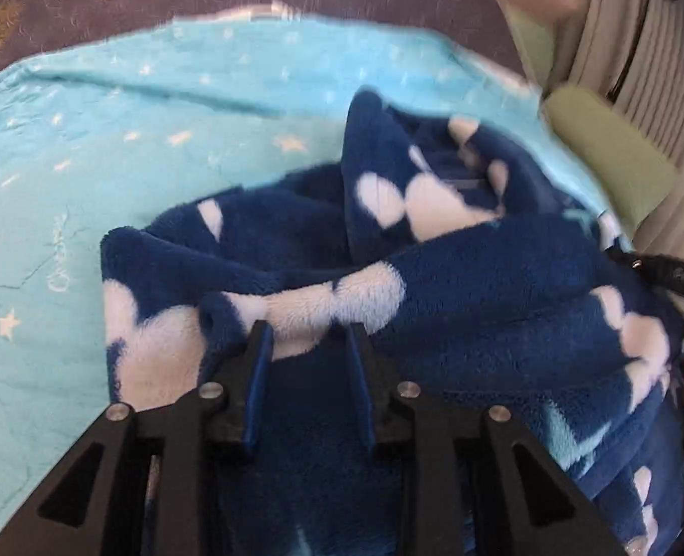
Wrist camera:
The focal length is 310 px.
In this image, the depth of the turquoise star blanket at column 84, row 181 is roughly 16.0 centimetres.
The camera is separated from point column 493, row 31 by 62.9 centimetres.
From where the picture was taken, point column 285, row 487 is about 6.9 centimetres away.
The scene depth at point column 86, row 204 is 14.4 centimetres.
From the viewpoint of this photo, point column 112, row 132 is 29.9 centimetres away.
The 3D distance between the turquoise star blanket at column 84, row 181 and point column 87, row 218 comes to 5.6 centimetres.
